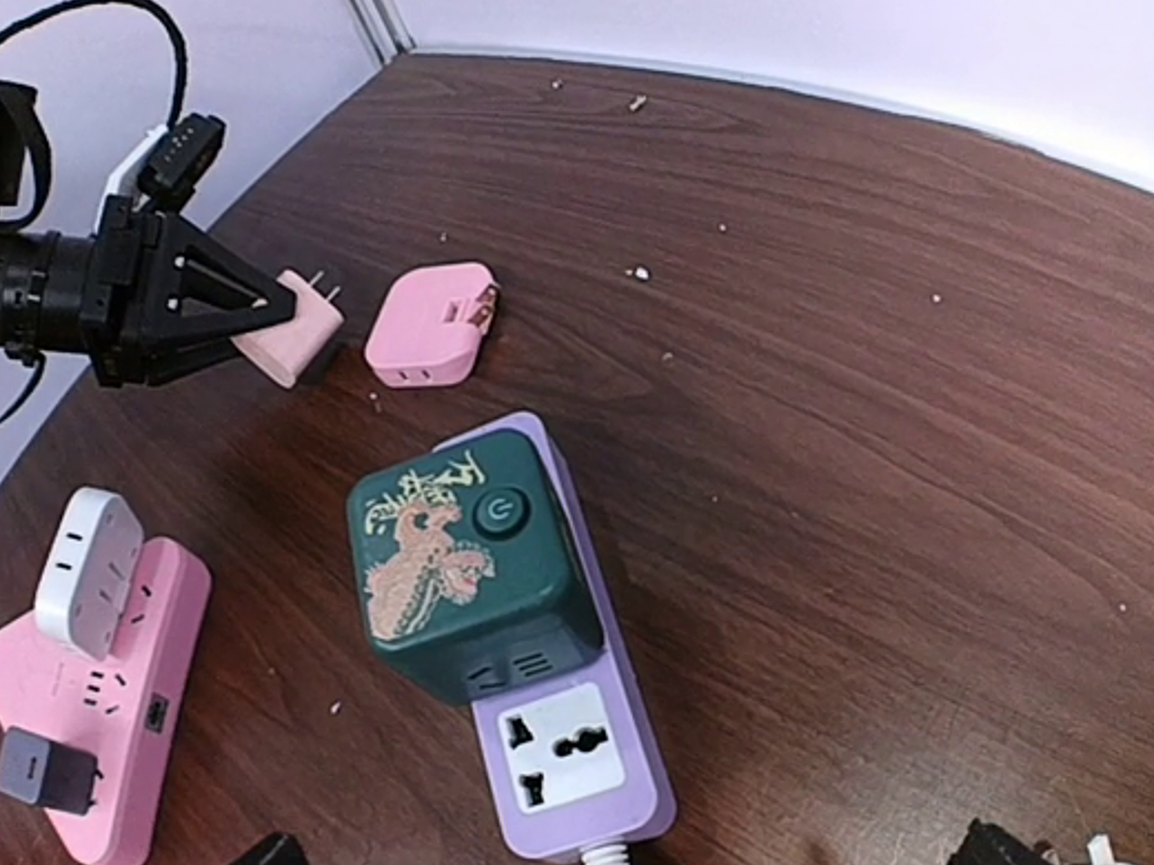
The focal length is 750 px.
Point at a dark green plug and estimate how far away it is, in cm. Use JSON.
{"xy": [473, 595], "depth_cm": 18.1}
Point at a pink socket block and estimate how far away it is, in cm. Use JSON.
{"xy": [114, 706], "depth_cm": 25.9}
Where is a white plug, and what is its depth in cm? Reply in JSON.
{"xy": [85, 584], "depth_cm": 23.9}
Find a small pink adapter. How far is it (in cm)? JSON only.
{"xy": [440, 307], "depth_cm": 34.8}
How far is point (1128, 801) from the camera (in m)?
0.19
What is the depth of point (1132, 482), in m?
0.24
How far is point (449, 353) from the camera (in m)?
0.33
